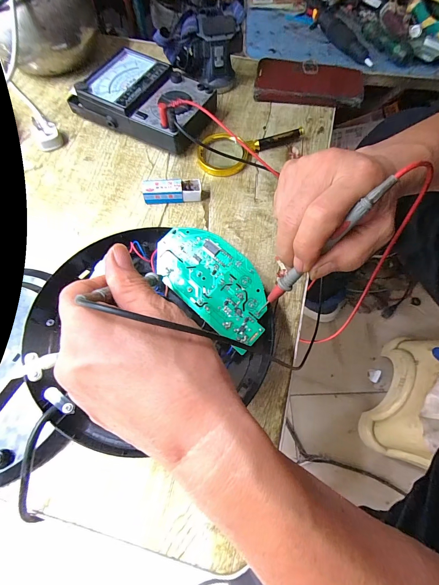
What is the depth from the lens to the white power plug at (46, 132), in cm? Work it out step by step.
Edges: (48, 121), (48, 152)
Physical size across the line of sight ≈ 4.3 cm
Size in the image = 152 - 121 = 31 px
Focal length ≈ 290 px
Depth = focal length · physical size / size in the image = 290 · 4.3 / 31 = 40.2 cm
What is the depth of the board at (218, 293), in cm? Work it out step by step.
Edges: (161, 238), (263, 333)
Physical size across the line of sight ≈ 14.1 cm
Size in the image = √((263 - 161)² + (333 - 238)²) = 139 px
Depth = focal length · physical size / size in the image = 290 · 14.1 / 139 = 29.4 cm
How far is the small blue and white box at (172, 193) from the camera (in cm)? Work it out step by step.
Edges: (142, 192), (202, 190)
Physical size across the line of sight ≈ 7.7 cm
Size in the image = √((202 - 142)² + (192 - 190)²) = 60 px
Depth = focal length · physical size / size in the image = 290 · 7.7 / 60 = 37.2 cm
